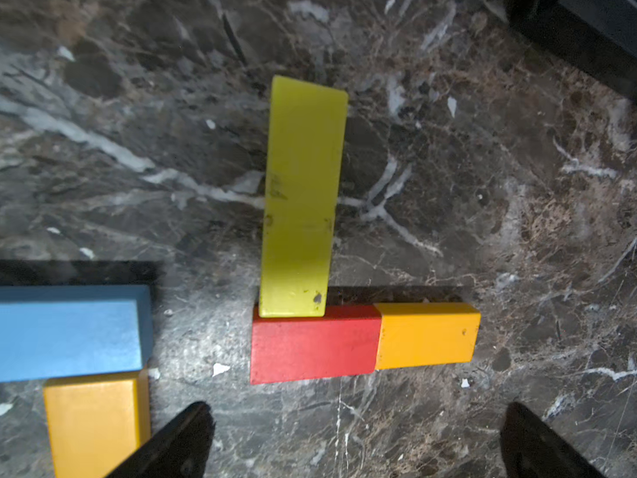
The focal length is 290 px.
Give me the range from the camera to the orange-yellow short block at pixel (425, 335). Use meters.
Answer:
about 0.157 m
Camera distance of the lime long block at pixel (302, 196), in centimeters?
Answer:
about 12.1 cm
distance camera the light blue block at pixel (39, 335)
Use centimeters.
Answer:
about 10.4 cm
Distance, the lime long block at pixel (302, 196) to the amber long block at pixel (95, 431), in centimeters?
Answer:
about 12.1 cm
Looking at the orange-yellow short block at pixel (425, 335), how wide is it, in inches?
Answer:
about 1.3 in
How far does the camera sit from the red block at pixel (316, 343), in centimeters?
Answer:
about 13.8 cm
